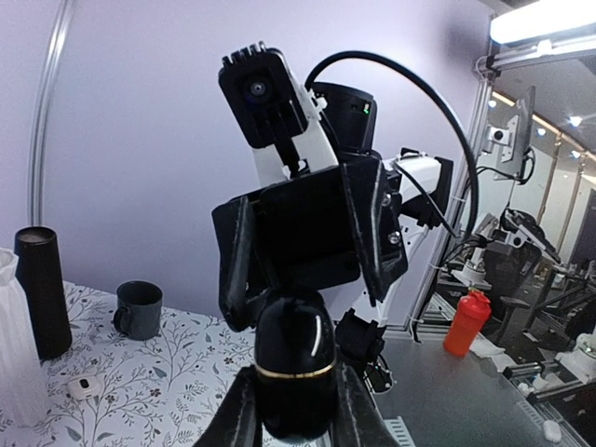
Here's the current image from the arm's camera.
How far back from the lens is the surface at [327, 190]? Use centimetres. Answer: 17.3cm
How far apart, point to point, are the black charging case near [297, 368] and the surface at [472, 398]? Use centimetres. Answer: 70.7cm
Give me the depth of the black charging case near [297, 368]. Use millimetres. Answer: 71mm
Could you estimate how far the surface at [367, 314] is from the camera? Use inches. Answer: 20.1in
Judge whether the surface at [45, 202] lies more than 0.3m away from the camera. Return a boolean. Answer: true
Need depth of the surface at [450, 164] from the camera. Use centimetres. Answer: 46.0cm
